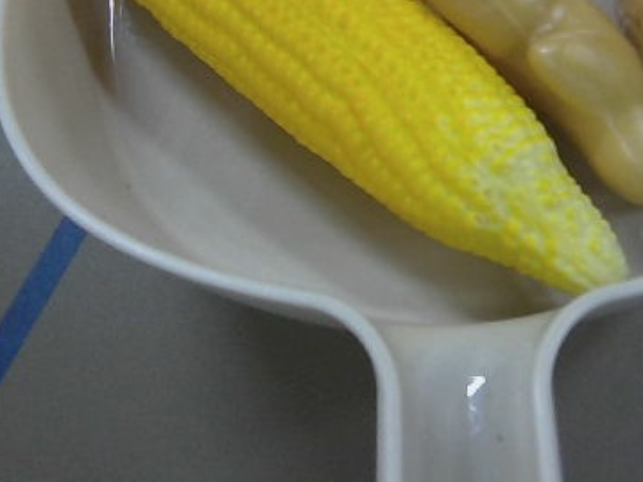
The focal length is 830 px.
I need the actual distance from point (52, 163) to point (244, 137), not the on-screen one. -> 4.8 centimetres
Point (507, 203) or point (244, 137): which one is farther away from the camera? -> Point (244, 137)
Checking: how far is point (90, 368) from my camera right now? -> 26.3 centimetres
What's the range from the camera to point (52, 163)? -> 17.5 centimetres
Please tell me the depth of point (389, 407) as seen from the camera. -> 13.2 centimetres
